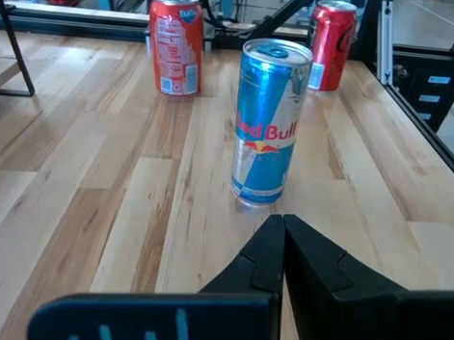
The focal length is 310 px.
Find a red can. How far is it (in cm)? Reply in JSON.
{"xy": [177, 18], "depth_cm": 36.2}
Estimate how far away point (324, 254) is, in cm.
7.4
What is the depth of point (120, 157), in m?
0.327
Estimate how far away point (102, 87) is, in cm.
44.0
